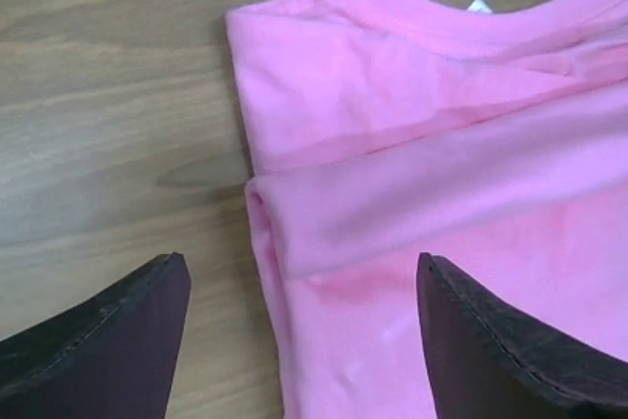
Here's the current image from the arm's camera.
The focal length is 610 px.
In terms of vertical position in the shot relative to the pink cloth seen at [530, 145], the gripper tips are further down.
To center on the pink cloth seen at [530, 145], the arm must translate right.
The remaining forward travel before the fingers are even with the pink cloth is 95 mm.
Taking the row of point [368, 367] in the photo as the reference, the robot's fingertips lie above it.
